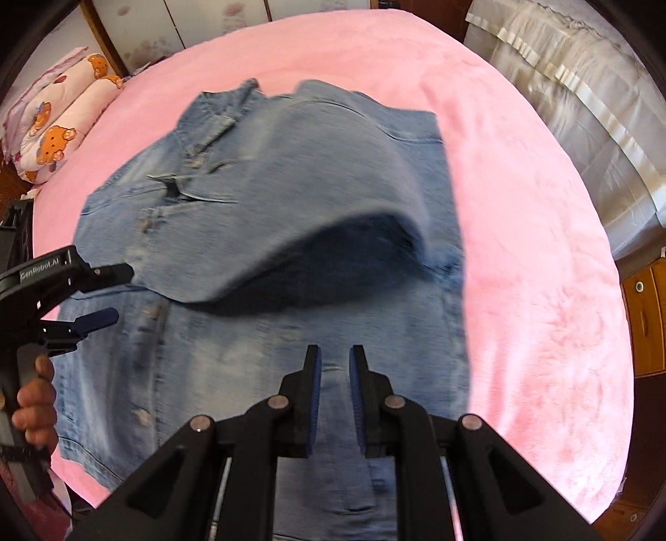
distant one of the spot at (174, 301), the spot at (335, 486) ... spot at (174, 301)
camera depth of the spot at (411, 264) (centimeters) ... 18
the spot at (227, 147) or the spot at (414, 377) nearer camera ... spot at (414, 377)
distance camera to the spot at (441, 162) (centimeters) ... 21
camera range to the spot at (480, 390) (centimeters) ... 15
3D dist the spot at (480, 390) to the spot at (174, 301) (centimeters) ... 26
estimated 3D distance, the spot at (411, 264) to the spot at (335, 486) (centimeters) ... 17
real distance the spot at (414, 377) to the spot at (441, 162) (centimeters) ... 20
